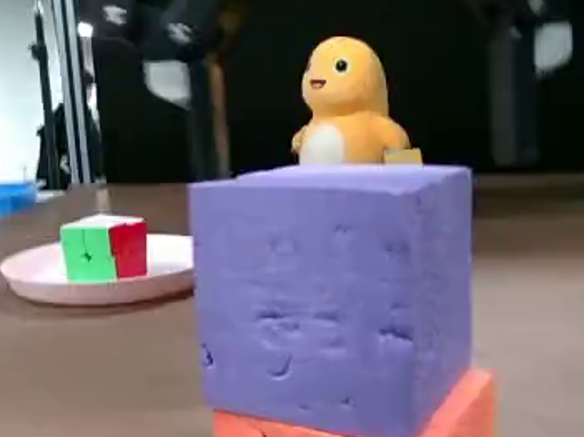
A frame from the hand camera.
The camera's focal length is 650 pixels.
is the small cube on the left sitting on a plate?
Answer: Yes, it is
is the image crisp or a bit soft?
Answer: A bit soft and grainy
How far away does the purple block @ column 333, row 298 sit from the point where this was shot in centimetres?
Answer: around 15.0 centimeters
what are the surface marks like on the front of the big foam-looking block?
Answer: It has scattered small dents and nicks across the front face.
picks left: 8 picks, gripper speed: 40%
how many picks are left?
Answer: There are 8 picks left.
